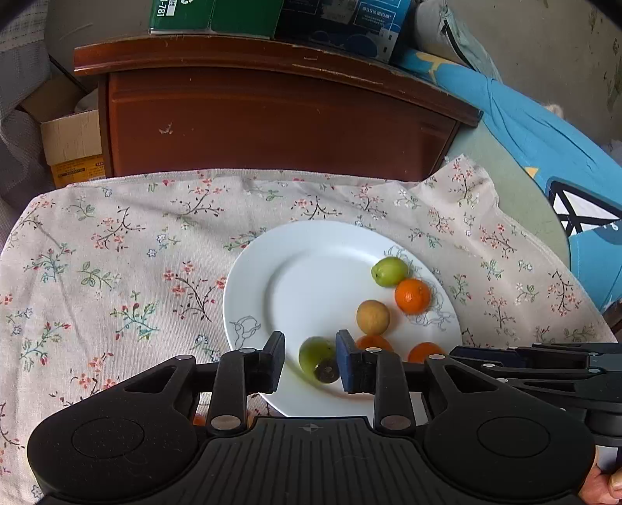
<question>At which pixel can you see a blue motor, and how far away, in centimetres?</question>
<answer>No blue motor in view, so I can't say.</answer>
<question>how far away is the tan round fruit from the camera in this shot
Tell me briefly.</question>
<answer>It's roughly 21.1 centimeters from the lens.</answer>
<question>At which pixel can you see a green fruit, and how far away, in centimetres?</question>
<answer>(388, 270), 24.9 centimeters</answer>
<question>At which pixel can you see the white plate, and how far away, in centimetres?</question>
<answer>(295, 280), 24.1 centimeters</answer>
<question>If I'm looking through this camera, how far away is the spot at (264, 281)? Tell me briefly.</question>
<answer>I'd estimate 22.6 centimeters.</answer>
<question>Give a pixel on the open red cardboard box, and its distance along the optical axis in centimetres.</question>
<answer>I can't tell, because I don't see any open red cardboard box.</answer>
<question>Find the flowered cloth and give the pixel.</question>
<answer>(116, 272)</answer>
